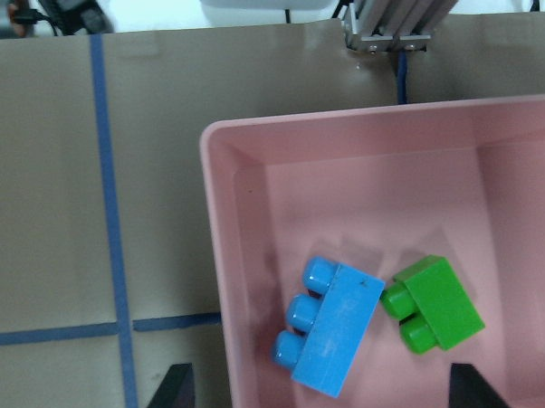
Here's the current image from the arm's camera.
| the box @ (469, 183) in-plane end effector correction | 0.14 metres right and 0.07 metres up |
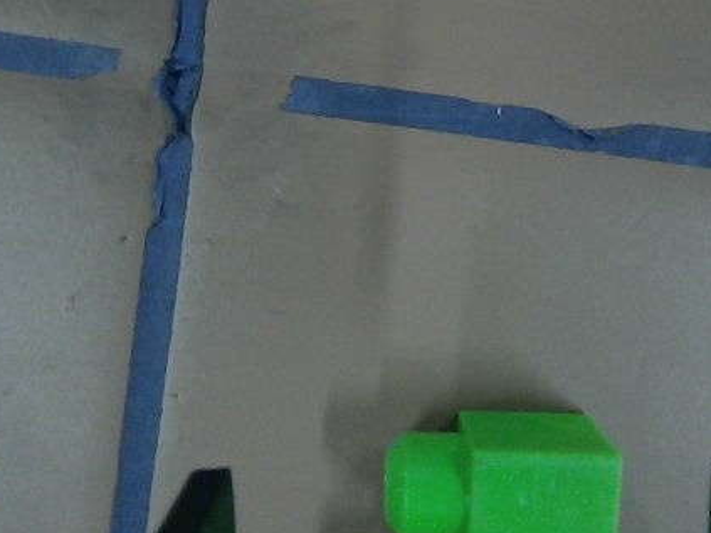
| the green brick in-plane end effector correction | 0.01 metres right and 0.02 metres down |
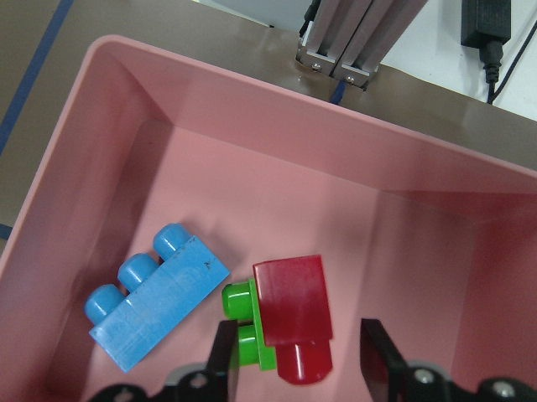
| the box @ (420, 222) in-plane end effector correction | 0.12 metres right and 0.02 metres up |
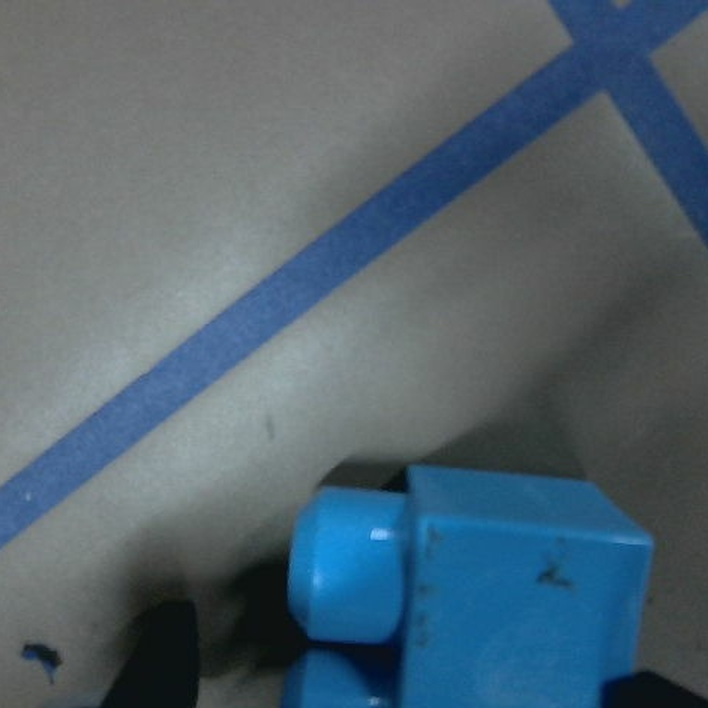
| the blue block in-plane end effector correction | 0.01 metres right and 0.03 metres up |
